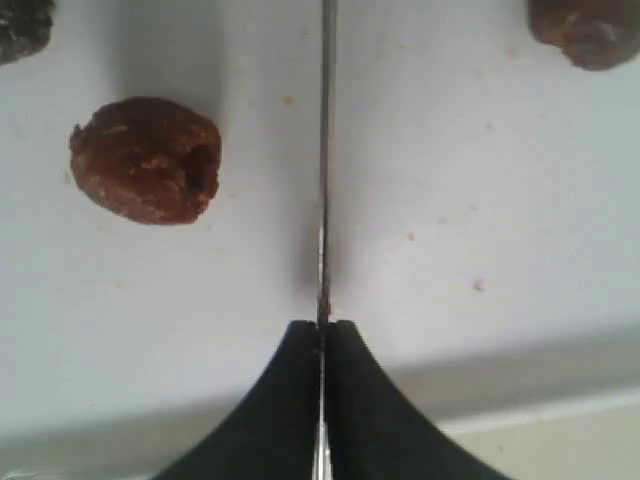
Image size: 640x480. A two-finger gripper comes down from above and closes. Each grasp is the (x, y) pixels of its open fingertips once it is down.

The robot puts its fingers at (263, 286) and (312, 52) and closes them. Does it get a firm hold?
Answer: No

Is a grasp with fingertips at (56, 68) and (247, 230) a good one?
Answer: Yes

